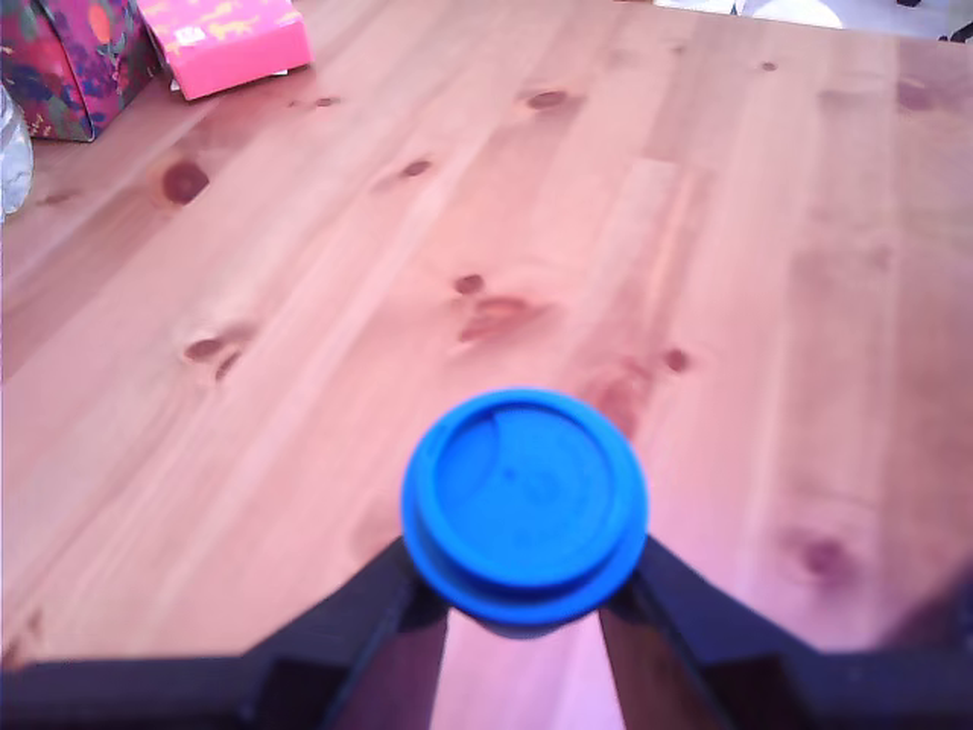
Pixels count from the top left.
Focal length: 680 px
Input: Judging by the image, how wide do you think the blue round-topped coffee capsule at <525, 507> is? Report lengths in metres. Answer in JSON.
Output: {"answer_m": 0.04}
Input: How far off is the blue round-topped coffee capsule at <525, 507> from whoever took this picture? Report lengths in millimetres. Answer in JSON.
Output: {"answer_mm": 96}
